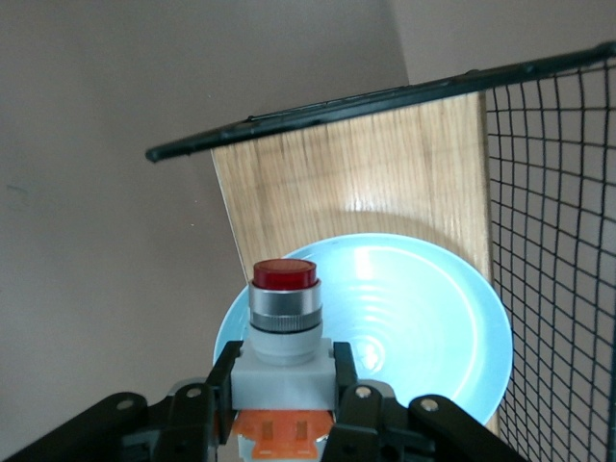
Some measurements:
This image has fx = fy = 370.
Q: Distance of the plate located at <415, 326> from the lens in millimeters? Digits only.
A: 242
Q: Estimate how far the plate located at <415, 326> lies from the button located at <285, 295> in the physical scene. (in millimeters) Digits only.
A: 143
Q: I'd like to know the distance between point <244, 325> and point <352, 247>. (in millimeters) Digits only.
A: 81
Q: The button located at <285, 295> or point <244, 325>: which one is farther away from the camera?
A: point <244, 325>
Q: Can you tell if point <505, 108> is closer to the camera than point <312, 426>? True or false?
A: False
